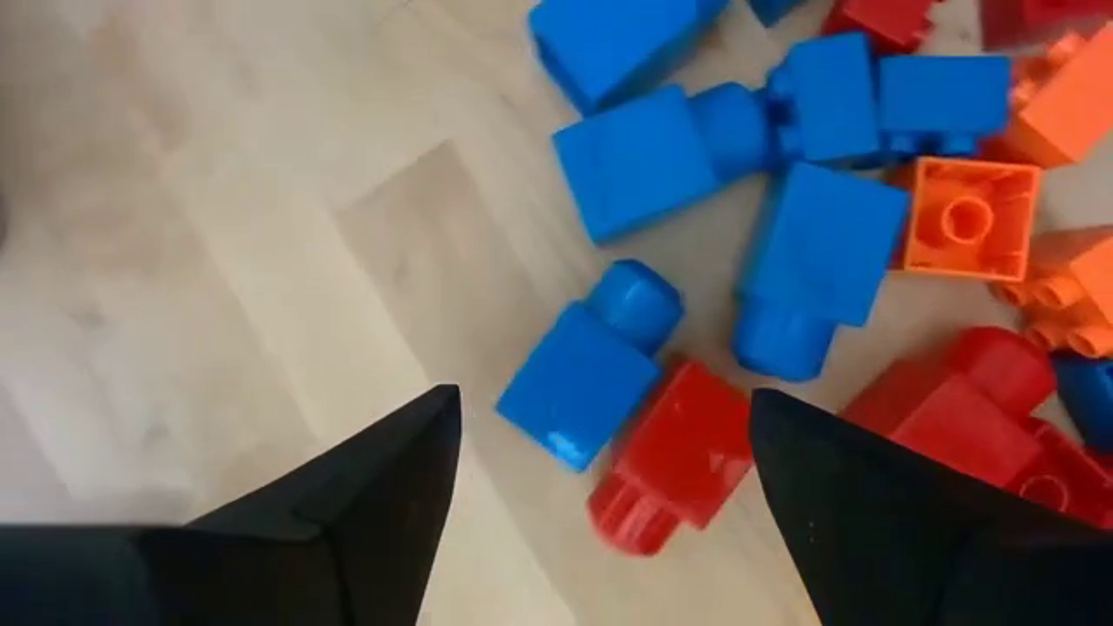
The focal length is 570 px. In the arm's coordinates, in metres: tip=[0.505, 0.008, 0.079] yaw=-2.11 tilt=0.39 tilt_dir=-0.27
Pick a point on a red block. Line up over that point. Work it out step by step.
Red block: pixel (682, 458)
Going straight down, the gripper lands at: (617, 390)
Error right in the picture ≈ 0.018 m
Error up in the picture ≈ -0.019 m
Picture right, in the arm's axes = (cos(yaw), sin(yaw)) = (cos(-2.11), sin(-2.11)) = (-0.513, -0.858)
Picture up, in the arm's axes = (-sin(yaw), cos(yaw)) = (0.858, -0.513)
Move = error right · picture right + error up · picture up = 0.018 · (-0.513, -0.858) + (-0.019) · (0.858, -0.513) = (-0.026, -0.006) m
New position = tip + move = (0.505, 0.008) + (-0.026, -0.006) = (0.479, 0.002) m
Distance to move = √((-0.026)² + (-0.006)²) = 0.027 m
Lined up already (within 0.02 m)? 0.027 ≥ 0.02, so no
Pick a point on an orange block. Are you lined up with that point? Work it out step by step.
Orange block: pixel (967, 235)
Going straight down, the gripper lands at: (617, 390)
Error right in the picture ≈ 0.102 m
Error up in the picture ≈ 0.044 m
Picture right, in the arm's axes = (cos(yaw), sin(yaw)) = (cos(-2.11), sin(-2.11)) = (-0.513, -0.858)
Picture up, in the arm's axes = (-sin(yaw), cos(yaw)) = (0.858, -0.513)
Move = error right · picture right + error up · picture up = 0.102 · (-0.513, -0.858) + 0.044 · (0.858, -0.513) = (-0.015, -0.110) m
New position = tip + move = (0.505, 0.008) + (-0.015, -0.110) = (0.490, -0.102) m
Distance to move = √((-0.015)² + (-0.110)²) = 0.111 m
Lined up (within 0.02 m)? 0.111 ≥ 0.02, so no
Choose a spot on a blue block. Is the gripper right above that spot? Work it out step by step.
Blue block: pixel (1084, 374)
Going straight down, the gripper lands at: (617, 390)
Error right in the picture ≈ 0.137 m
Error up in the picture ≈ 0.004 m
Picture right, in the arm's axes = (cos(yaw), sin(yaw)) = (cos(-2.11), sin(-2.11)) = (-0.513, -0.858)
Picture up, in the arm's axes = (-sin(yaw), cos(yaw)) = (0.858, -0.513)
Move = error right · picture right + error up · picture up = 0.137 · (-0.513, -0.858) + 0.004 · (0.858, -0.513) = (-0.067, -0.120) m
New position = tip + move = (0.505, 0.008) + (-0.067, -0.120) = (0.438, -0.112) m
Distance to move = √((-0.067)² + (-0.120)²) = 0.137 m
Lined up (within 0.02 m)? 0.137 ≥ 0.02, so no
